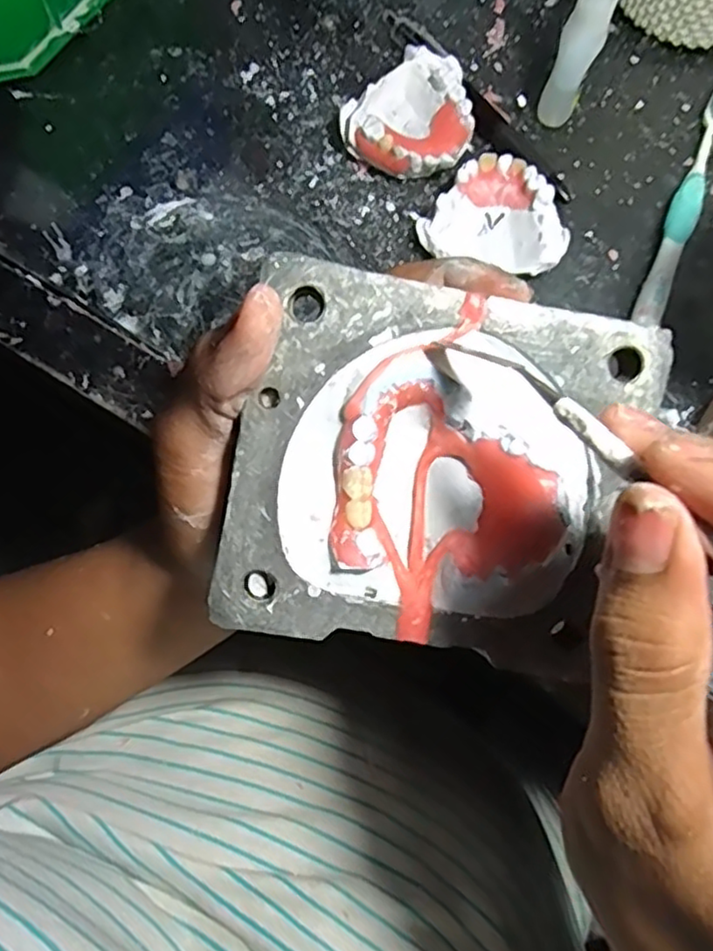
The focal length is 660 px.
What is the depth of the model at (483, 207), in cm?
31.7
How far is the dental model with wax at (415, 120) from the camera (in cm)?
33.2
